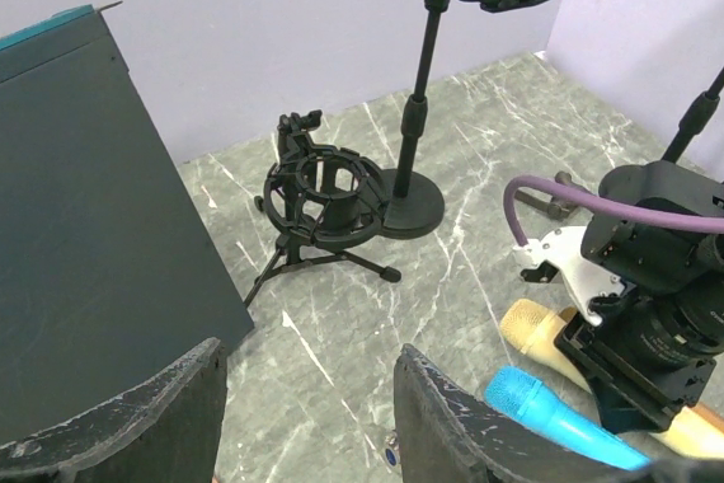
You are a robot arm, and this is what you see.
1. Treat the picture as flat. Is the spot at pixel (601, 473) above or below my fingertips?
Below
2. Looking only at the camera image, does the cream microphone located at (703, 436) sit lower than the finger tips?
Yes
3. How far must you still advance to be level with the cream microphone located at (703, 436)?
0.103 m
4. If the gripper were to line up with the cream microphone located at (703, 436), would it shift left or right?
Right
